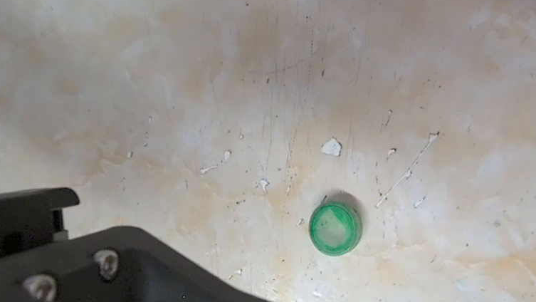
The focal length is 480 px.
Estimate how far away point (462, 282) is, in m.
0.29
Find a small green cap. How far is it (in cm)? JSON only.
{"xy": [334, 228], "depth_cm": 31.0}
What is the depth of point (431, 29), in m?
0.30
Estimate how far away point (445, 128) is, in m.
0.29
